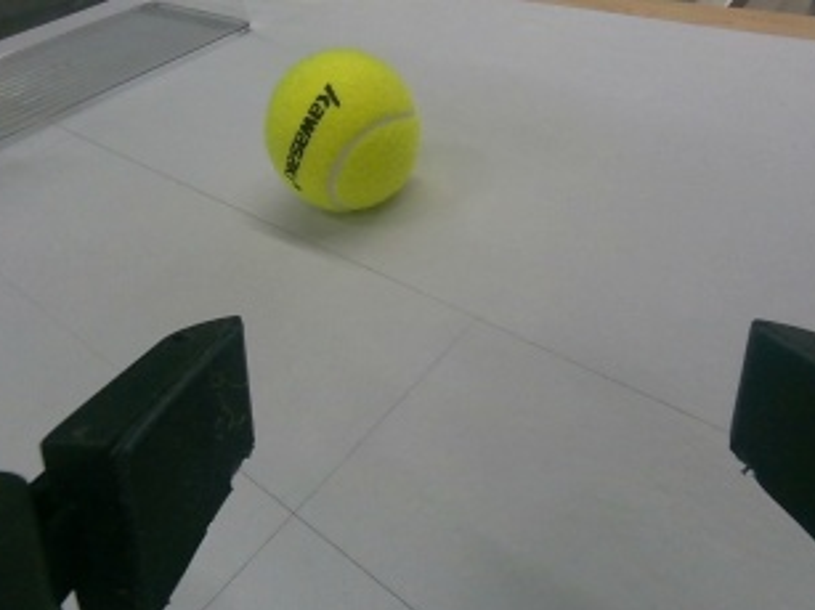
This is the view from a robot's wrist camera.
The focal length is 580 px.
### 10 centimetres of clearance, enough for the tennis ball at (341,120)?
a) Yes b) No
a) Yes

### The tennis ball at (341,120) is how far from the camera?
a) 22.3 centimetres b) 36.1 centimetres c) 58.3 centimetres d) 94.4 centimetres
a) 22.3 centimetres

